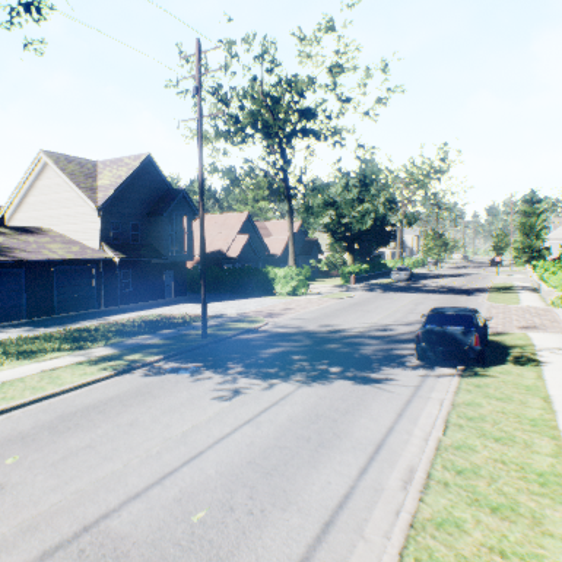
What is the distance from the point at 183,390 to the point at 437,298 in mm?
27322

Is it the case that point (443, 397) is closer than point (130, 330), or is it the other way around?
point (443, 397)

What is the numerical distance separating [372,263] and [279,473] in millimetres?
53786

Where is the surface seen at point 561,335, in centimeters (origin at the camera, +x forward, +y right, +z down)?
(2028, 1089, 214)

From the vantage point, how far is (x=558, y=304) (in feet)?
96.7

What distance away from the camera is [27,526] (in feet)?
19.3

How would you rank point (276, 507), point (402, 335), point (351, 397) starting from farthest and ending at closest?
point (402, 335)
point (351, 397)
point (276, 507)

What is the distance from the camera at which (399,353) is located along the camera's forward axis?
16916 millimetres

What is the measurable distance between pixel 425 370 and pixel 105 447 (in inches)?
387

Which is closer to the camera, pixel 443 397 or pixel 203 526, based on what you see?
pixel 203 526

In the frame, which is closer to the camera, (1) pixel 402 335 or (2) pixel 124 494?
(2) pixel 124 494

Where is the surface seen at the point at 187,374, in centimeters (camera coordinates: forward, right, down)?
(1379, -287, 281)

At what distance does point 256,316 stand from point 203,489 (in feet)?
62.9

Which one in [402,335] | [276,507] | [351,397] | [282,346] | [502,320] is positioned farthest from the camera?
[502,320]

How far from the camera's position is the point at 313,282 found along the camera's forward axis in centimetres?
5521

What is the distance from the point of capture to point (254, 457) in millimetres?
8268

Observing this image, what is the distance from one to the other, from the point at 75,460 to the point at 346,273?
44.1m

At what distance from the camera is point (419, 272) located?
7592 centimetres

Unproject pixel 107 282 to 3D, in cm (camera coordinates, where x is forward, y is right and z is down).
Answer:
(3101, -1213, 11)

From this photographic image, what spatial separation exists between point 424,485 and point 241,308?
2333 centimetres

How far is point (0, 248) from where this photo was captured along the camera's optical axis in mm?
24031

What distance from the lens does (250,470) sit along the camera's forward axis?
7.77 m

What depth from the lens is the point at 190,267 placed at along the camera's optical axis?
46540mm
